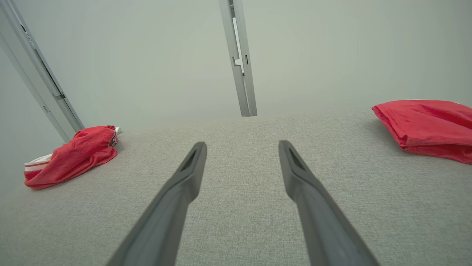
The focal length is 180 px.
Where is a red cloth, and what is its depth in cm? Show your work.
Location: (87, 152)
Endpoints: (64, 144), (78, 175)
Size in the image = √((78 - 64)² + (175 - 144)²) = 34 px
True size ≈ 7.2 cm
Distance = focal length · true size / size in the image = 180 · 7.2 / 34 = 38.1 cm
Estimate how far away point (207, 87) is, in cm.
81.9
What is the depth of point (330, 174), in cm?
26.4
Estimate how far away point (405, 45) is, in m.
0.599
